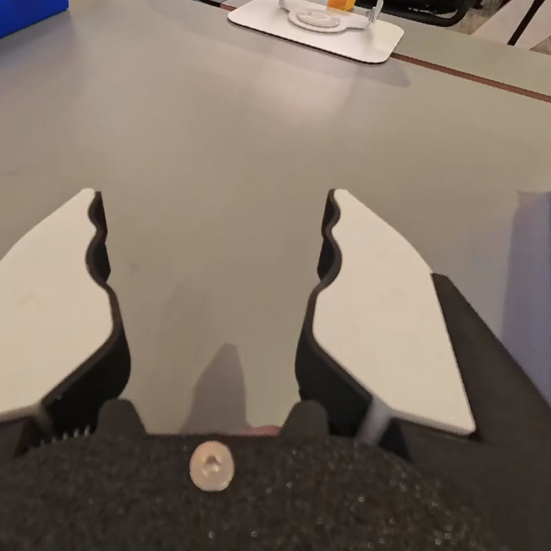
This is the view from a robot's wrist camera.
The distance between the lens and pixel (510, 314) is 24.9cm.
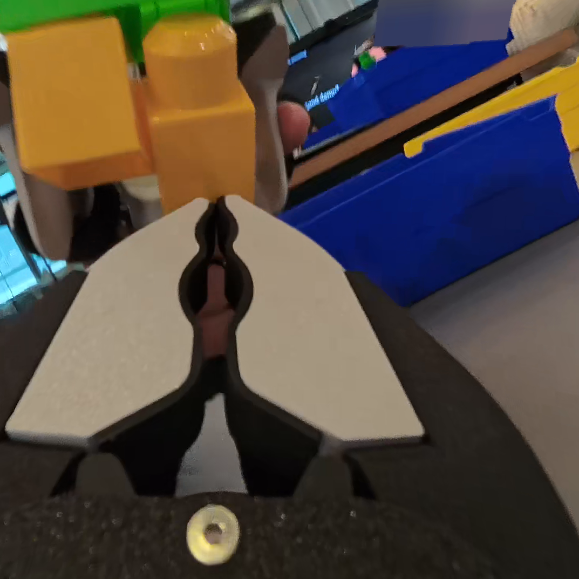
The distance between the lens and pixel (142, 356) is 7.4cm.
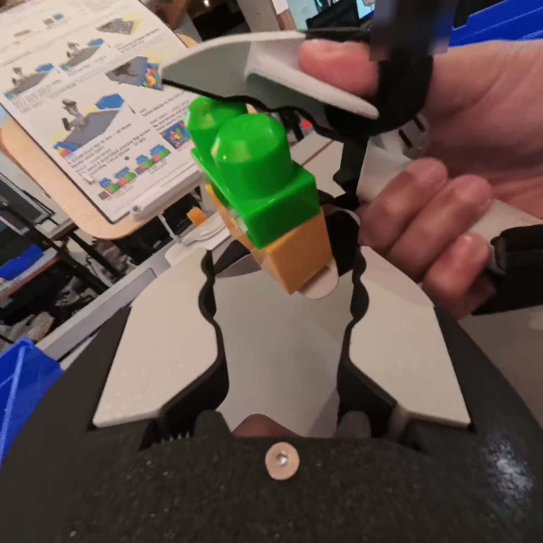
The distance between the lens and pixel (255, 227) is 10.4cm.
